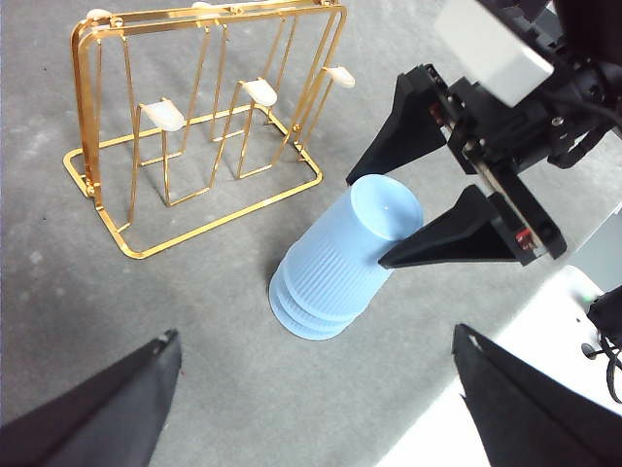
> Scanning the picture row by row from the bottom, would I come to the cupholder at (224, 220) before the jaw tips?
No.
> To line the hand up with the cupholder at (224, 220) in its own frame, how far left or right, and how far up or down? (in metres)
It's 0.095 m to the left and 0.070 m down in the gripper's frame.
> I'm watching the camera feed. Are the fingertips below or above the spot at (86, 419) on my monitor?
The fingertips appear above the spot at (86, 419) in the photo.
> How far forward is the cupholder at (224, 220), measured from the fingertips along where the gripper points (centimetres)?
Approximately 31.3 cm.
